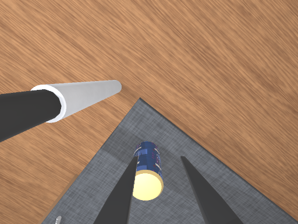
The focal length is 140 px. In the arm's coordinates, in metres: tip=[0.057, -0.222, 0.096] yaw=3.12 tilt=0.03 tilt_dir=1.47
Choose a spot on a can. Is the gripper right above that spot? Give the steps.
Can: at (148, 171)
Spot straight below the gripper: (154, 114)
Gap right in the picture: about -0.014 m
Gap up in the picture: about -0.072 m
Picture right, in the arm's axes = (cos(yaw), sin(yaw)) = (cos(3.12), sin(3.12)) = (-1.000, 0.022)
Picture up, in the arm's axes = (-sin(yaw), cos(yaw)) = (-0.022, -1.000)
Move = gap right * picture right + gap up * picture up = -0.014 * (-1.000, 0.022) + (-0.072) * (-0.022, -1.000) = (0.016, 0.072) m
Goal = tip + move = (0.057, -0.222) + (0.016, 0.072) = (0.073, -0.150) m
Length of the move = sqrt(0.016^2 + 0.072^2) = 0.074 m
Lined up (within 0.02 m)? 0.074 >= 0.02, so no
